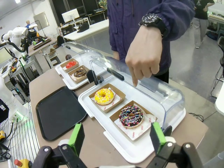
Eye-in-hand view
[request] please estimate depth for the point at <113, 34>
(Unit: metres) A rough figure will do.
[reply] Looks like 0.70 metres.
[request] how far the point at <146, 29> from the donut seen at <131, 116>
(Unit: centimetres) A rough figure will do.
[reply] Around 31 centimetres.
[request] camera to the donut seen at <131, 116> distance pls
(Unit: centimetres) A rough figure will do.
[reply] 46 centimetres.
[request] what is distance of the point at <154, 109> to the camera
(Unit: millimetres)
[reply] It's roughly 502 millimetres from the lens.
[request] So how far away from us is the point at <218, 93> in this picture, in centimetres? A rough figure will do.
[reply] I'd say 124 centimetres.
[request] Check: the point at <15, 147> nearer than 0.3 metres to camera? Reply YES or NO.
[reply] NO.
